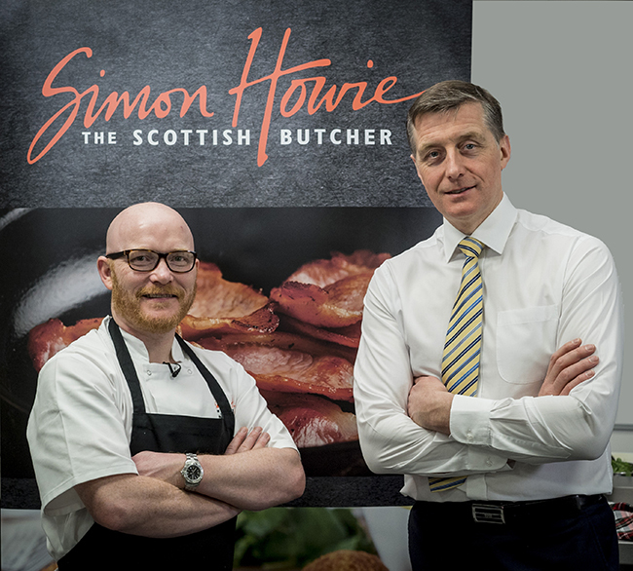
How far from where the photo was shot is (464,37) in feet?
9.81

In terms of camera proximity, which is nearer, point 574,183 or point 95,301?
point 95,301

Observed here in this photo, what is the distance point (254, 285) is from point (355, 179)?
669mm

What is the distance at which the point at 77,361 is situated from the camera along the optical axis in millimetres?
2180

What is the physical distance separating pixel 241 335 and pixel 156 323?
0.73 meters

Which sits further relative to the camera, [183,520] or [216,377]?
[216,377]

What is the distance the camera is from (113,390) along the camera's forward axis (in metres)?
2.19

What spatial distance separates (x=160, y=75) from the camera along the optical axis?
303 centimetres

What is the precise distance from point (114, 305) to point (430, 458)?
1.23m

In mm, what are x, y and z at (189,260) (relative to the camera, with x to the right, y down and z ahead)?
(-460, -90, 2412)

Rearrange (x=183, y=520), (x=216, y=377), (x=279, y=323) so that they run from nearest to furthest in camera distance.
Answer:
(x=183, y=520) → (x=216, y=377) → (x=279, y=323)

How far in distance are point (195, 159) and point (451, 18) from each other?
1.32 meters

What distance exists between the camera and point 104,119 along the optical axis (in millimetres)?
3053

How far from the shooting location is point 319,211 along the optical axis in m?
3.04

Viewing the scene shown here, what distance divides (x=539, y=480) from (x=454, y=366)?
43 cm

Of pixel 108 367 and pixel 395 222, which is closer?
pixel 108 367

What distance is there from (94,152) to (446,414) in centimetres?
202

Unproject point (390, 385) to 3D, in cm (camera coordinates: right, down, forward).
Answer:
(24, 33, 219)

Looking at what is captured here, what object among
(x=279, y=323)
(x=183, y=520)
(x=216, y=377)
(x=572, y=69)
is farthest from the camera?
(x=572, y=69)

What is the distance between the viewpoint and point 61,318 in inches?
120

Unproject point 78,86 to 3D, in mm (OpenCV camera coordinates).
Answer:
(-1088, -910, 3045)

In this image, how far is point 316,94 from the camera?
3020 millimetres

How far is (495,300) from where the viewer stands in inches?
87.6
